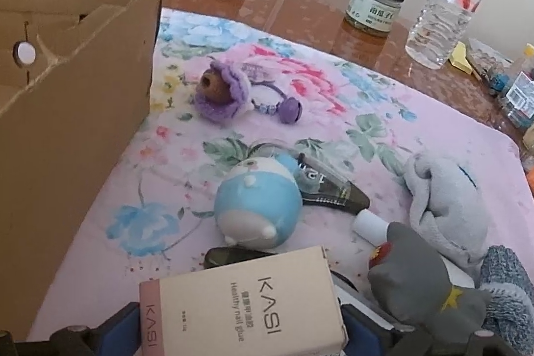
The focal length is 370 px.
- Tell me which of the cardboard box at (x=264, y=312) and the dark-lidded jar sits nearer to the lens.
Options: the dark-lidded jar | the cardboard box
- the cardboard box
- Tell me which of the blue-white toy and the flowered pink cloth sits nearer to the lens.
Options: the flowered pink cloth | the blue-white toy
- the blue-white toy
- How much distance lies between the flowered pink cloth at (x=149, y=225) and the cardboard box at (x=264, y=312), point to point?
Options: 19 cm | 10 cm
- 10 cm
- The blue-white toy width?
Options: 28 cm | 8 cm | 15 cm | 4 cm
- 4 cm
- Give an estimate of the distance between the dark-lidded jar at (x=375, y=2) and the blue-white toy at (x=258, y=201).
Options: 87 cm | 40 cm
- 40 cm
